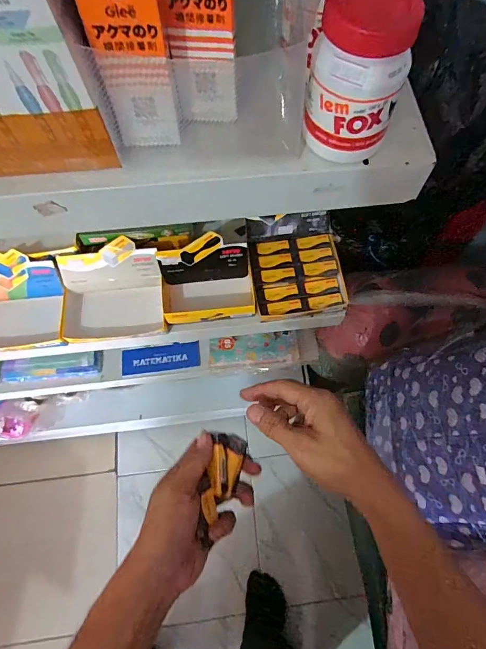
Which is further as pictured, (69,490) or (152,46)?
(69,490)

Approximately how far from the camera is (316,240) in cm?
56.1

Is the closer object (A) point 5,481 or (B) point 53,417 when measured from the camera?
(B) point 53,417

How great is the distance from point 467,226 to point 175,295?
19.97 inches

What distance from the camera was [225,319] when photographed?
0.533 metres

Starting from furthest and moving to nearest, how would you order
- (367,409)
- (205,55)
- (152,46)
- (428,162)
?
(367,409) > (428,162) > (205,55) > (152,46)

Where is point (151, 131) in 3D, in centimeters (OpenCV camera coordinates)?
(-6.0, -13.0, 26.1)

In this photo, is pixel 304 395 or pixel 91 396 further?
pixel 91 396

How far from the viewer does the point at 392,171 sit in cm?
26.9

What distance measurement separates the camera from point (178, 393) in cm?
102.9

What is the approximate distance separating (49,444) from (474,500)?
119.3cm

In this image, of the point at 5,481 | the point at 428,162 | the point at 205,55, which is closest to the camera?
the point at 205,55

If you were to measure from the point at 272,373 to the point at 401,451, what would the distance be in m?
0.298

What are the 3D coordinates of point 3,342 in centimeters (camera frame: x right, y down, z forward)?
(-34.6, 2.8, 56.9)

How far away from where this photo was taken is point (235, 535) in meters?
1.113

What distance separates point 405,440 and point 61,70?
1.850ft

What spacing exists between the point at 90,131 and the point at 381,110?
18.0cm

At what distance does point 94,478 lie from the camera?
1.172 m

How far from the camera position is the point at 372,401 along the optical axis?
64.7 centimetres

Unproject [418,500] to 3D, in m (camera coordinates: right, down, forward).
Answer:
(0.257, 0.257, 0.520)

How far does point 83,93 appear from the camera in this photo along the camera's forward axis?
0.220 meters

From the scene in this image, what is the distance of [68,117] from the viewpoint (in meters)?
0.232

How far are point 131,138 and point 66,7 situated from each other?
0.077 meters
